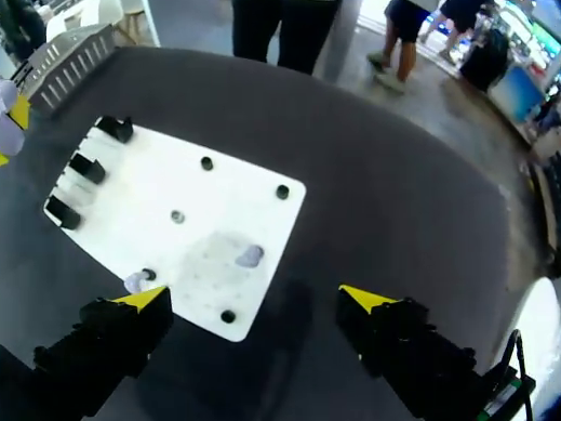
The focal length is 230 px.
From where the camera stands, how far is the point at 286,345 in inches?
6.90

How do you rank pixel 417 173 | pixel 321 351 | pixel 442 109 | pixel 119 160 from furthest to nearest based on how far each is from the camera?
pixel 442 109 → pixel 417 173 → pixel 119 160 → pixel 321 351

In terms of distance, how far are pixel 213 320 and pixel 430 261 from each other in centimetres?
22.8

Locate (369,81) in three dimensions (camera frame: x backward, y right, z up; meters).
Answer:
(-1.325, 0.629, 0.887)

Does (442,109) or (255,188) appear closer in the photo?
(255,188)

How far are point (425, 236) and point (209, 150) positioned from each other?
0.252m

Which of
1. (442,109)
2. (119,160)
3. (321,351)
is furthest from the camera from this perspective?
(442,109)

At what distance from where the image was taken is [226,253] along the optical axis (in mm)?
191

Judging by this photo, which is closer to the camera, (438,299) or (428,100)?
(438,299)

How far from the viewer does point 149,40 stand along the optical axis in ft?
4.608

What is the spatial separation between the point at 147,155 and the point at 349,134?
0.232 m

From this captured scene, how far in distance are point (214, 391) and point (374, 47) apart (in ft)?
7.579

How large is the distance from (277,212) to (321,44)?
761 mm

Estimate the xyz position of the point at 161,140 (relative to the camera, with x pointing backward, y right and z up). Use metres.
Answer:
(-0.224, -0.132, 0.079)

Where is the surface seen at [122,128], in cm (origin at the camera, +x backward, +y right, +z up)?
(-19.9, -17.4, 9.3)

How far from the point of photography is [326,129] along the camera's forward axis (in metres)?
0.253

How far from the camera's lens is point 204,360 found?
163 mm

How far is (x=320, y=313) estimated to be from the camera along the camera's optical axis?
0.613 feet

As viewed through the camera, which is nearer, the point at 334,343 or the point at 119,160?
the point at 334,343

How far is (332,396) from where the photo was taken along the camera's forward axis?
15.9cm

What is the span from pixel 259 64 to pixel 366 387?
1.389 ft

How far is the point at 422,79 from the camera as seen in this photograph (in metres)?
1.440

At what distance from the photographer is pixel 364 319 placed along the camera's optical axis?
0.080 metres
